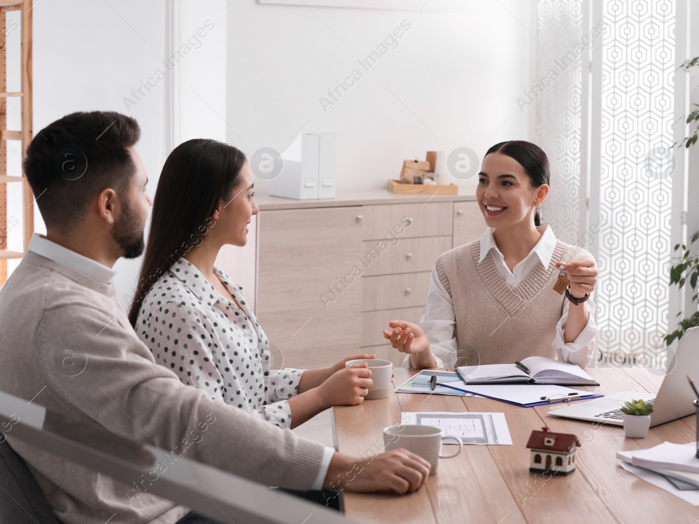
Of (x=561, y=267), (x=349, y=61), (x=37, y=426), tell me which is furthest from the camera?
(x=349, y=61)

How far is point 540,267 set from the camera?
8.01 feet

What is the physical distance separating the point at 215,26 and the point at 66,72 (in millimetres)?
845

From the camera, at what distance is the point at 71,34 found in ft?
12.8

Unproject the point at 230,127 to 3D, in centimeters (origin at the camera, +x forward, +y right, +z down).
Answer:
(436, -68, -77)

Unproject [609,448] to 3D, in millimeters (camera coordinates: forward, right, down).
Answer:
(1497, 518, 372)

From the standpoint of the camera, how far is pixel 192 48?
416cm

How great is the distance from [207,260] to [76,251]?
19.9 inches

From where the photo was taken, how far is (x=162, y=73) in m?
4.17

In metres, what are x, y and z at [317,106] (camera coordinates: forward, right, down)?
(4.62, -0.19, -0.95)

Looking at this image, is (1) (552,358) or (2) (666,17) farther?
(2) (666,17)

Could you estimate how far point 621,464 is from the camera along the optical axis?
4.63 feet

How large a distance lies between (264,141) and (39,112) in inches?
48.3

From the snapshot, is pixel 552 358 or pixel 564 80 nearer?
pixel 552 358

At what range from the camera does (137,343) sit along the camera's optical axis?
1.26 metres

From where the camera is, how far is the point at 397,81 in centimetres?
485

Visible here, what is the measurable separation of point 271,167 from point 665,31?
2236 millimetres

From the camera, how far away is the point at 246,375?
5.74 ft

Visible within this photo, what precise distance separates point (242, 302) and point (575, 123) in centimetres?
311

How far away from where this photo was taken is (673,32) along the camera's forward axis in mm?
3839

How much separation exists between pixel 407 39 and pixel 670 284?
232 centimetres

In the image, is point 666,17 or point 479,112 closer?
point 666,17

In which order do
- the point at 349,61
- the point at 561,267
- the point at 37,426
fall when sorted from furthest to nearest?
the point at 349,61 → the point at 561,267 → the point at 37,426
